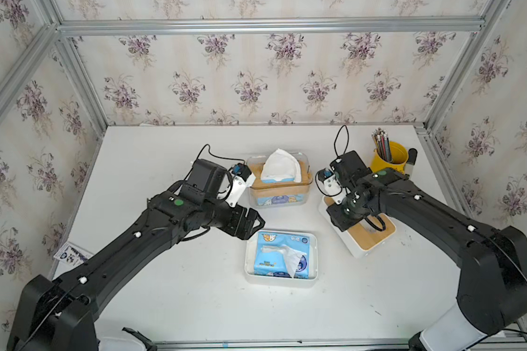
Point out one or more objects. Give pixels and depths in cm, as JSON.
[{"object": "white plastic box", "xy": [273, 254], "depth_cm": 84.9}, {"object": "blue tissue paper pack", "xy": [281, 165], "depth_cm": 98.4}, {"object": "yellow pen cup", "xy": [398, 155], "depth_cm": 101.8}, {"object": "pencils in cup", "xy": [380, 139], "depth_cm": 96.9}]
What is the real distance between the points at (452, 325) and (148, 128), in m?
1.058
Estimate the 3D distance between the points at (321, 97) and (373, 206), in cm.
64.4
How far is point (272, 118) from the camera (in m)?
1.257
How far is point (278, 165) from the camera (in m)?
0.987
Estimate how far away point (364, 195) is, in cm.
63.9
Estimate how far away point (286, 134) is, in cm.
125.2
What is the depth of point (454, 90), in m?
1.129
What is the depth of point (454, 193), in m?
1.091
